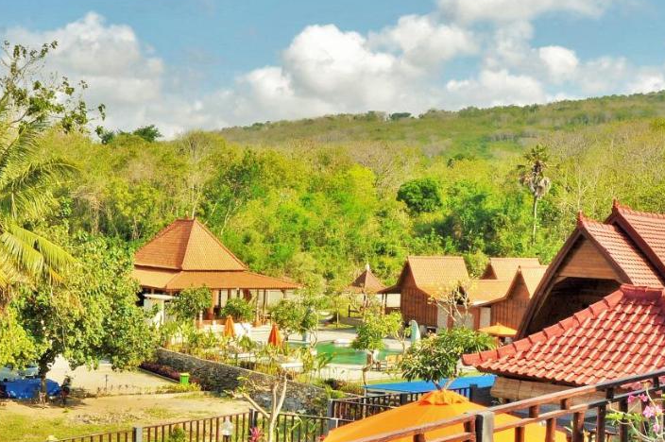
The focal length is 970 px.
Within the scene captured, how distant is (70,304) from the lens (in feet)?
75.9

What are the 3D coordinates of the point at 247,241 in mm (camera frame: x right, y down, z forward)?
(-4555, 1090, 51481)

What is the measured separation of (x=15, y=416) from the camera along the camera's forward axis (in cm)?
2382

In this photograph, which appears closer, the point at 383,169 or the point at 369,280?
the point at 369,280

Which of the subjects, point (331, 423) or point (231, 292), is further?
point (231, 292)

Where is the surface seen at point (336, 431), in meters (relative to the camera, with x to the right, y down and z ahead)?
(0.05, 2.56, 11.70)

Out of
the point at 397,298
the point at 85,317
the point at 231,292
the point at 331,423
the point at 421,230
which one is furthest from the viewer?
the point at 421,230

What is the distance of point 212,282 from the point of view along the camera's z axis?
40.5 m

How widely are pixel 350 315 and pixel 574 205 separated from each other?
53.2 ft

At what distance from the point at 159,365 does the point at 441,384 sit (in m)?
13.2

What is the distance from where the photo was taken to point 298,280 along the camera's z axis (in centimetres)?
4879

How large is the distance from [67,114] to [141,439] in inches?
601

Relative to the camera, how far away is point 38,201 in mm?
20826

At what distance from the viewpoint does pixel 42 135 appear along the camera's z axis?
71.7 ft

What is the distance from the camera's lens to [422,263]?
4372 cm

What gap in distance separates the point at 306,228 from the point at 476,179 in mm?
23137

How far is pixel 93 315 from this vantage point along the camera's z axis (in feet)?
79.7

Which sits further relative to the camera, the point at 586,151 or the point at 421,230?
the point at 586,151

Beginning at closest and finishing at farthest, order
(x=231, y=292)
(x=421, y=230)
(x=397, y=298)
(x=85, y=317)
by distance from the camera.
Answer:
(x=85, y=317) → (x=231, y=292) → (x=397, y=298) → (x=421, y=230)

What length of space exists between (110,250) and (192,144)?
41.1 meters

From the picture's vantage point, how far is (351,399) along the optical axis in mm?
21715

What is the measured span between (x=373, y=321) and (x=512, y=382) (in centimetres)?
1751

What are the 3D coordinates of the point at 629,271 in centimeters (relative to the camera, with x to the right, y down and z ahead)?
(538, 92, 1765)
